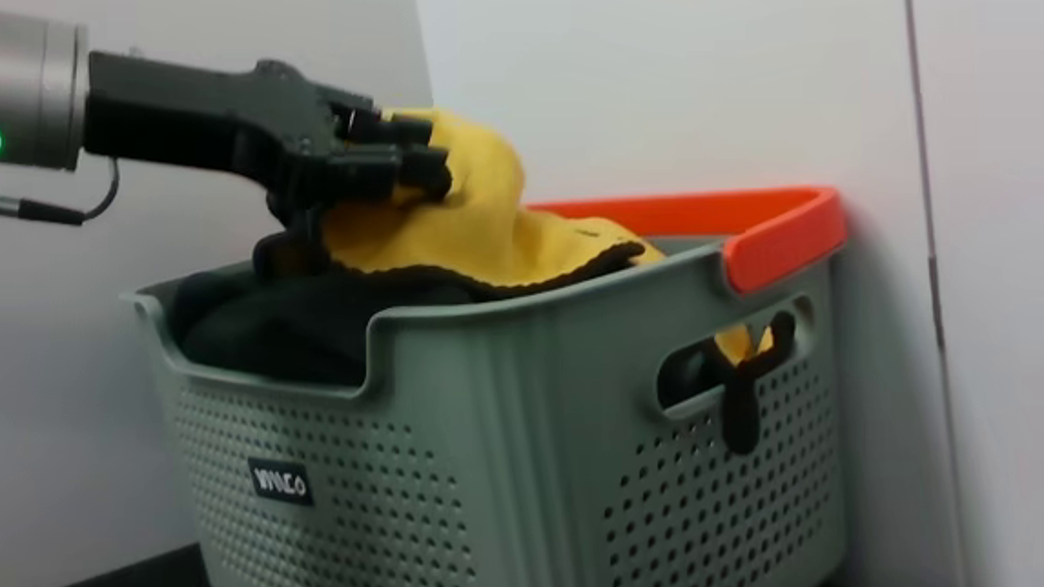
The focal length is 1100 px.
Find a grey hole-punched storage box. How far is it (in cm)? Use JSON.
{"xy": [536, 547], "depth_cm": 43.6}
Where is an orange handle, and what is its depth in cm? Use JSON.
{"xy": [778, 228], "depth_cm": 48.4}
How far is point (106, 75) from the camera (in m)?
0.423
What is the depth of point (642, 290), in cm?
43.4
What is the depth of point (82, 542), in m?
0.731
